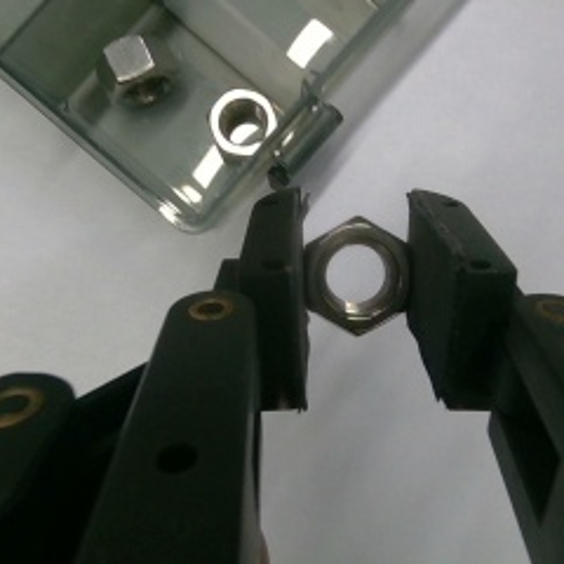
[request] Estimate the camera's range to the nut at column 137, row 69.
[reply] The camera is 0.148 m from the nut at column 137, row 69.
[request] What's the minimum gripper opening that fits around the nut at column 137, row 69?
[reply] I'd say 0.023 m.
